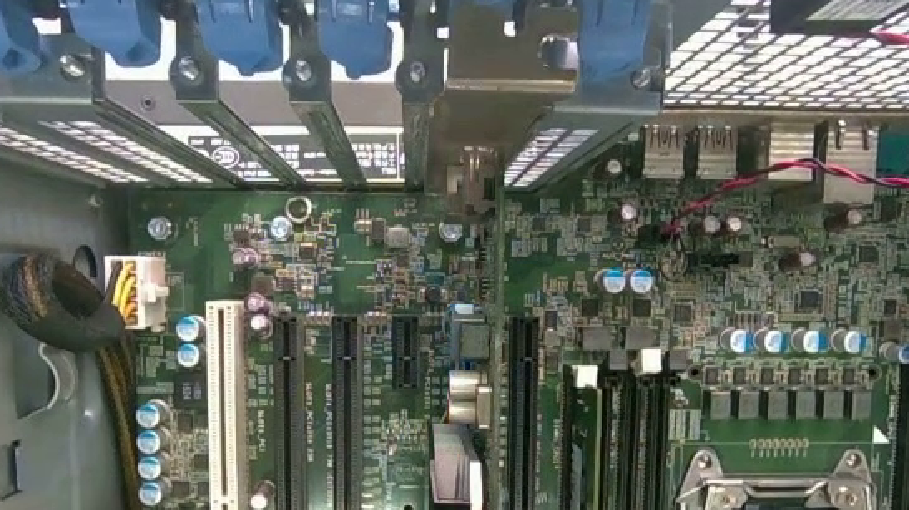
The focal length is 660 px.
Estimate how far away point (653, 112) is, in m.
0.120
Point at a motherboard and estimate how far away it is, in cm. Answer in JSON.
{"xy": [672, 376], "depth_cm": 22.0}
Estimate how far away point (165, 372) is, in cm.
22.7
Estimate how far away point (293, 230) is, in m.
0.226
